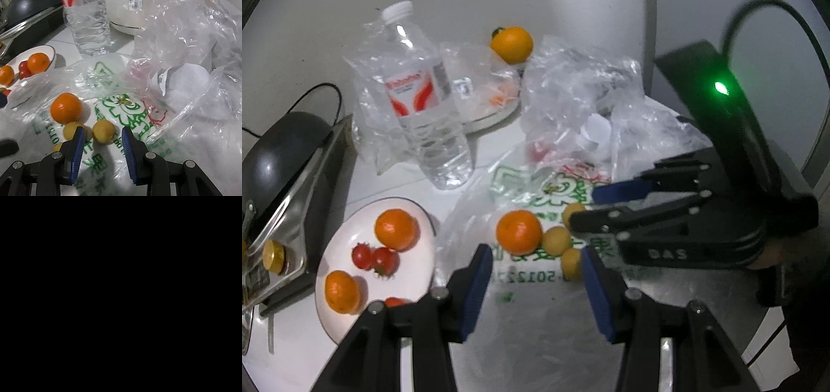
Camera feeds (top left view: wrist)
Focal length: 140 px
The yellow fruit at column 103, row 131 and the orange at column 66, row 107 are 1.9 inches apart.
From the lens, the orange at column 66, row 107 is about 5.4 inches away.
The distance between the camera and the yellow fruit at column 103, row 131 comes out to 5.1 inches.
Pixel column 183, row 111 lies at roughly 4.4 inches from the camera.
